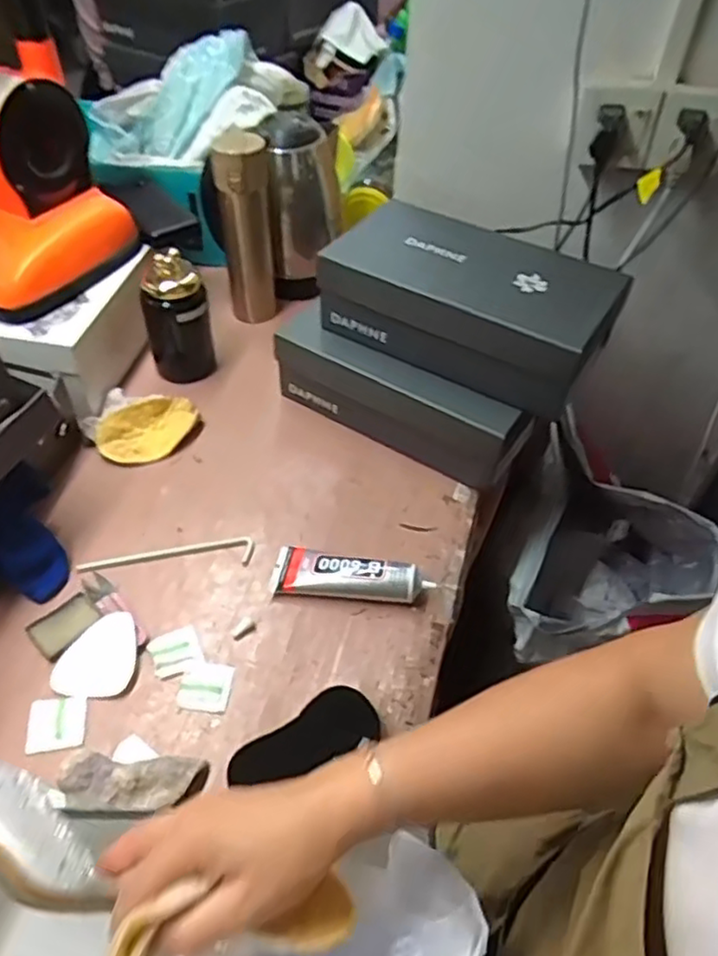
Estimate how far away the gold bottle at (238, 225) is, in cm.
91.9
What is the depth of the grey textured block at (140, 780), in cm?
54.7
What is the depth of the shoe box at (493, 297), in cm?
76.4
